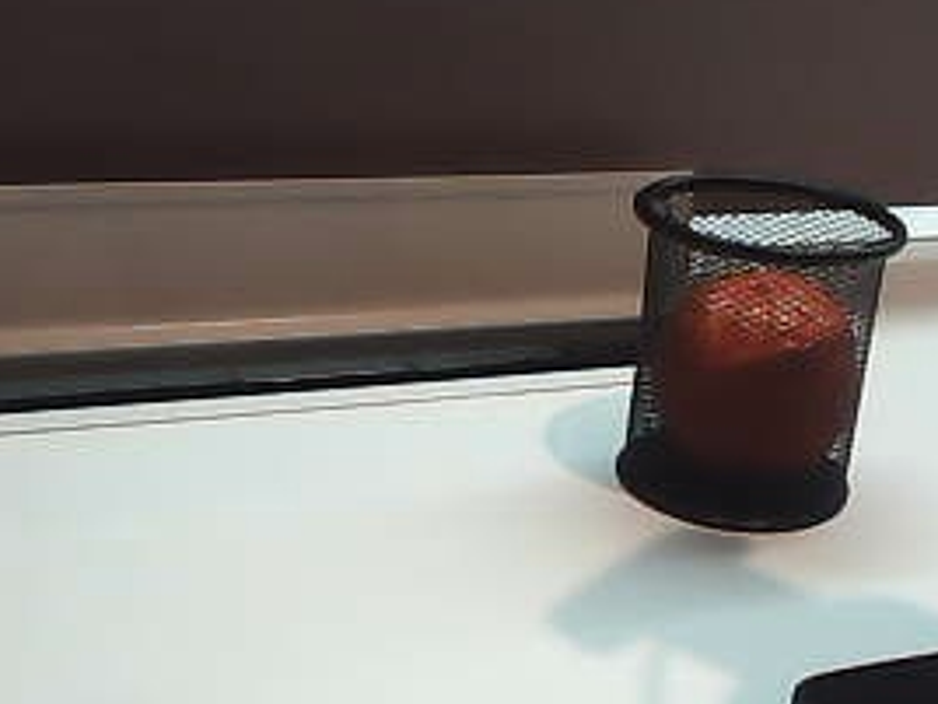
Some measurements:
the red ball_width:
6.9 cm
viewer distance to the red ball:
51.6 cm
